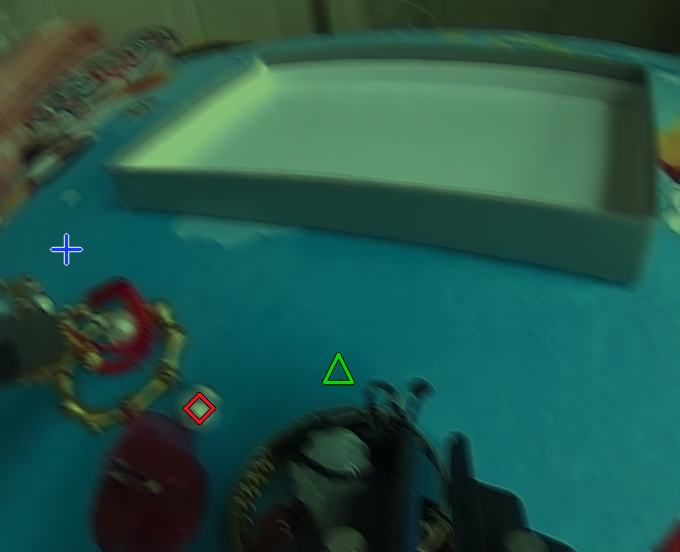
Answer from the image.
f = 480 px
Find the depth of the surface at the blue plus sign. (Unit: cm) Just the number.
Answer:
28.2
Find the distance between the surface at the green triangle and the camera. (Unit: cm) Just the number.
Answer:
16.2
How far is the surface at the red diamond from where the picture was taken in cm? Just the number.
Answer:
15.3
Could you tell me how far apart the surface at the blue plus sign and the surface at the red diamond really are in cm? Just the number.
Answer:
19.9
